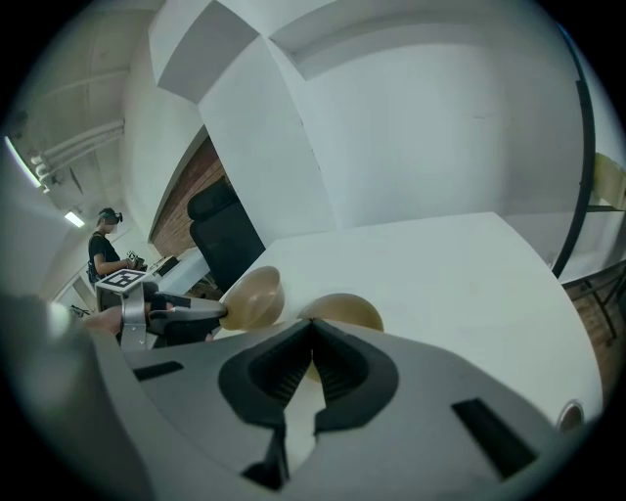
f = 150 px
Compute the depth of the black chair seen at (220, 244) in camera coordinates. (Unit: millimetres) 790 millimetres
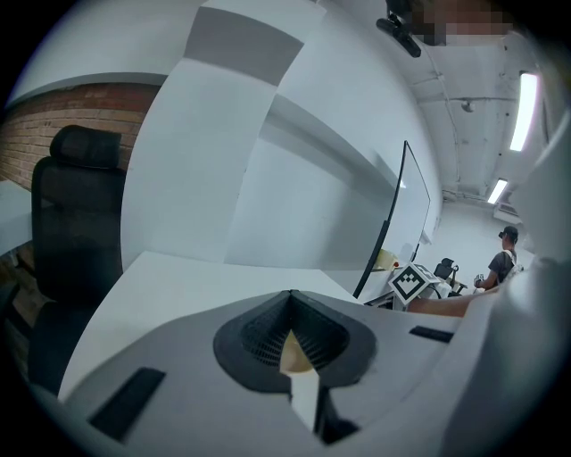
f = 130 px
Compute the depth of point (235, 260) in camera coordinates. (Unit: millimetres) 682 millimetres
